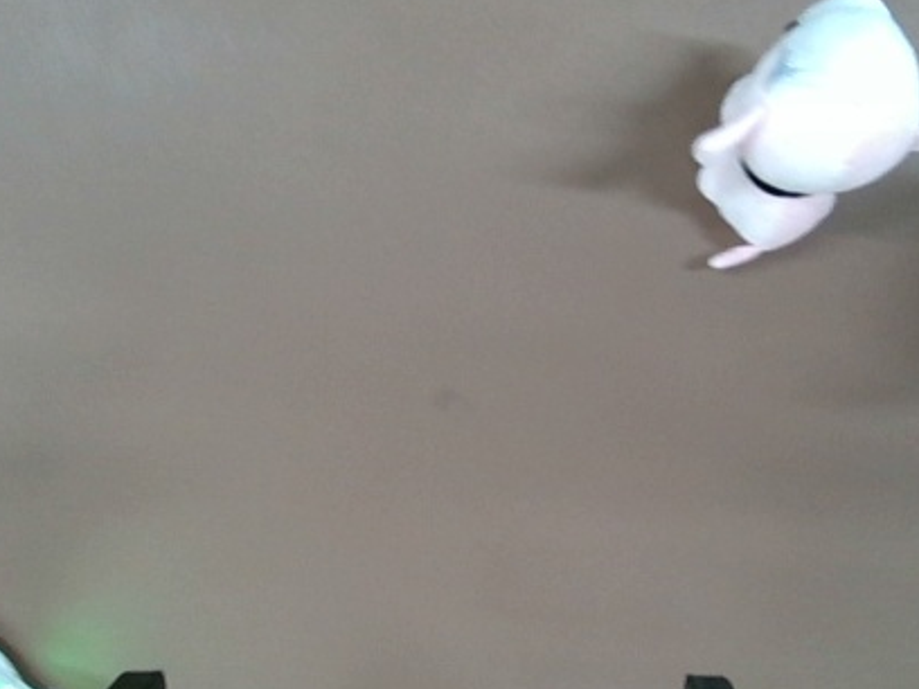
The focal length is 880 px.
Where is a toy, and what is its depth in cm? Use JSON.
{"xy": [825, 115], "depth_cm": 47.8}
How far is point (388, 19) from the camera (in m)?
0.617
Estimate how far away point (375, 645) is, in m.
0.724
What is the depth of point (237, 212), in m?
0.647
